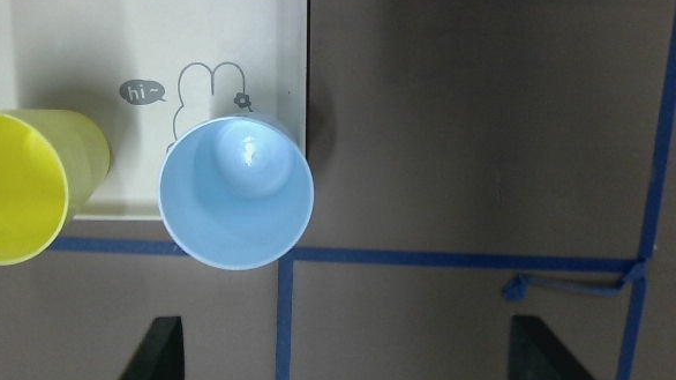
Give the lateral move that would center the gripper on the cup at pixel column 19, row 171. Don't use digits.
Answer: seven inches to the left
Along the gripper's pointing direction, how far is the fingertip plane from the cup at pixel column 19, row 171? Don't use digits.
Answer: six inches
